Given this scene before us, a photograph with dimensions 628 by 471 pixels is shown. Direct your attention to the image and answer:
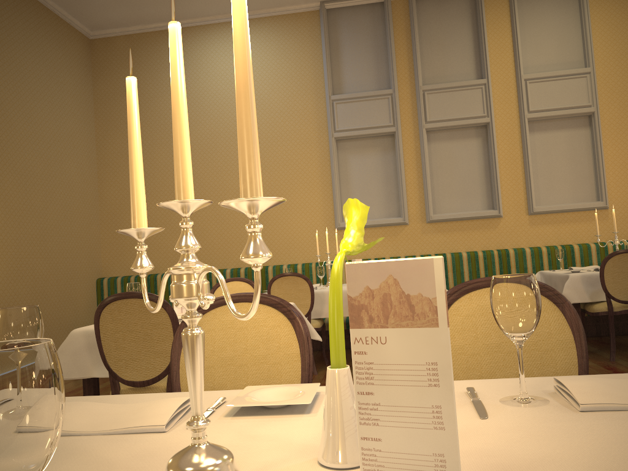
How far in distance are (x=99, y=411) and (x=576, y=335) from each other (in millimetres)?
1233

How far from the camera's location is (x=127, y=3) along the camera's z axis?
6.94 meters

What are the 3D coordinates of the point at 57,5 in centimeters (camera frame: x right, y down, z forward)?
(-324, -290, 686)

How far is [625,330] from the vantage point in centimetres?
591

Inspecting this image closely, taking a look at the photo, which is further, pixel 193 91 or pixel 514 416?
pixel 193 91

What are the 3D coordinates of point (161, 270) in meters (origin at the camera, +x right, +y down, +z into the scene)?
(-2.09, 0.48, 7.46)

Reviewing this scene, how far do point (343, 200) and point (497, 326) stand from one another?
5754mm

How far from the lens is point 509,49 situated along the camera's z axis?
6.98m

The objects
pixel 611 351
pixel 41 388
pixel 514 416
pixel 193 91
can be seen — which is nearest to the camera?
pixel 41 388

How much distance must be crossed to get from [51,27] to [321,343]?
16.9 feet

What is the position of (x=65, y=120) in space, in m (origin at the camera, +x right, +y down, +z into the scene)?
(-3.18, -1.47, 6.95)

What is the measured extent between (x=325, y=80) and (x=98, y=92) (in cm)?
323

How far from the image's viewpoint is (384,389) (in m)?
0.62

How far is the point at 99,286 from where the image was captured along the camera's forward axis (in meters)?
7.37

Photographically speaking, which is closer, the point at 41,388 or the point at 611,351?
the point at 41,388

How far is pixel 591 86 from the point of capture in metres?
6.80

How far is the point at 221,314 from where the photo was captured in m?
1.68

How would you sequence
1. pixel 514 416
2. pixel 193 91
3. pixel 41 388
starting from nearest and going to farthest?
pixel 41 388, pixel 514 416, pixel 193 91

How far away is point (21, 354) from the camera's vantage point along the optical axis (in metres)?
0.41

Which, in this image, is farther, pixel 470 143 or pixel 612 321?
pixel 470 143

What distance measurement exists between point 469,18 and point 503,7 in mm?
436

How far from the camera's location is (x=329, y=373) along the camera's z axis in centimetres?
75

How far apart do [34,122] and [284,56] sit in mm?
3232
